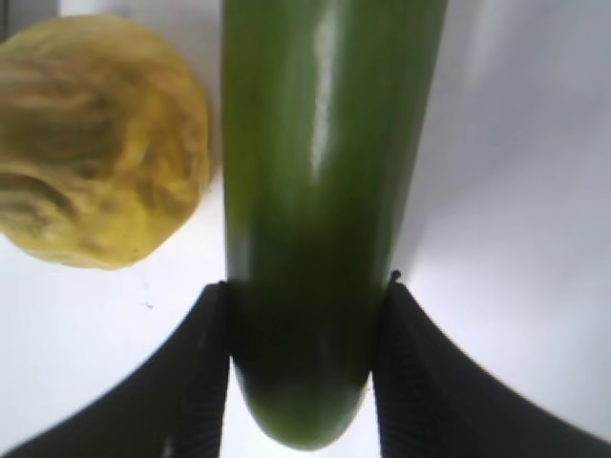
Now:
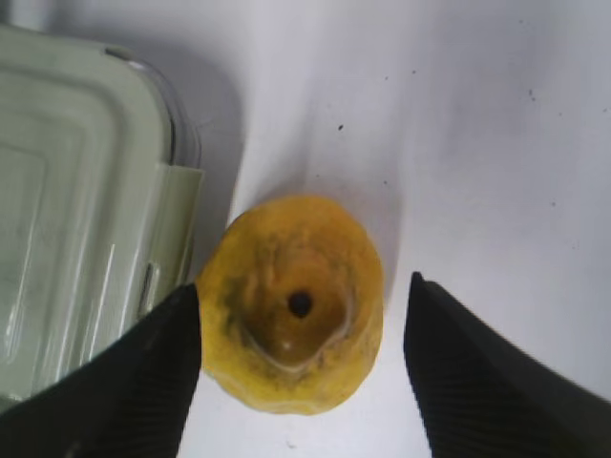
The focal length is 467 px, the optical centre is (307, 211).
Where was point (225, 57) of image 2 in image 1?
out of view
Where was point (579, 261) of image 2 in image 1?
[439, 112]
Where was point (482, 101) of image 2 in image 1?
out of view
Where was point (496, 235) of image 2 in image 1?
hidden
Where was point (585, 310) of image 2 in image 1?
[441, 173]
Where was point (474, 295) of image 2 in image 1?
hidden
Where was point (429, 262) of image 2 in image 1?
hidden
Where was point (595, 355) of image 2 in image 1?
[449, 227]
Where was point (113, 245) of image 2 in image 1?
out of view
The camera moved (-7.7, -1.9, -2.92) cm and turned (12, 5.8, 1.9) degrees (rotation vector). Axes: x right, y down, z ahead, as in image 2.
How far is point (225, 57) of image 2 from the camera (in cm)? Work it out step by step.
In image 1: out of view, so can't triangulate
Estimated depth ≈ 19.9 cm
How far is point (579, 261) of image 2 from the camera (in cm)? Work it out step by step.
In image 1: (439, 112)
Lens distortion: small
With the camera's turn undone = (439, 112) rotated by (-12, -5.8, -1.9) degrees = (385, 209)
Shift in x = 385 - 579 = -194 px
Pixels from centre = 385 - 307 = 78 px
Depth = (focal length × move right - pixels from centre × move ahead) / shift = (467 × (-7.7) - 78 × (-2.92)) / (-194) = (-3595.9 - (-227.76)) / (-194) = -3368.14 / (-194) = 17.4 cm
